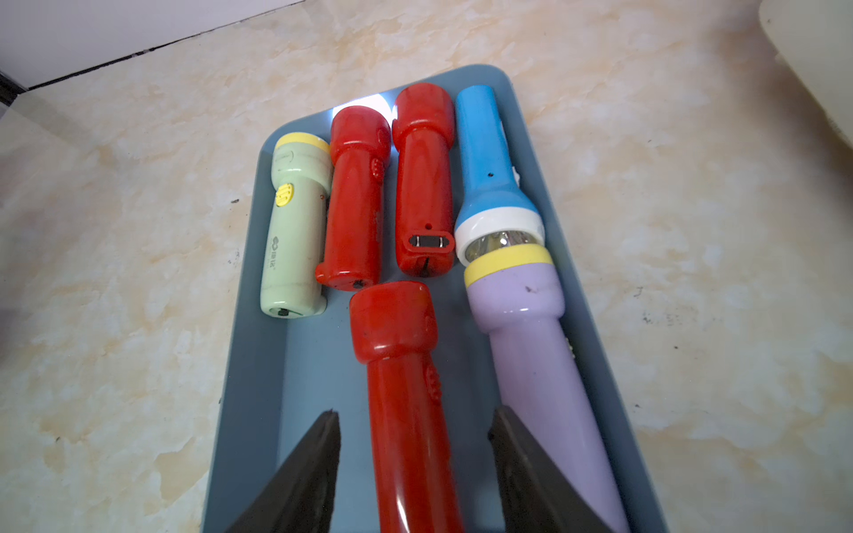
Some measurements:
What is the Euclidean distance from the gripper fingertips to the red flashlight seen at [392, 323] in centimeters? Number only.
5.9
I need to center on the blue tray seen at [258, 369]. Shift left or right?
left
how far in front of the tool tip is the blue tray seen at [258, 369], along the approach
Measure in centimeters. Number only.
7.1
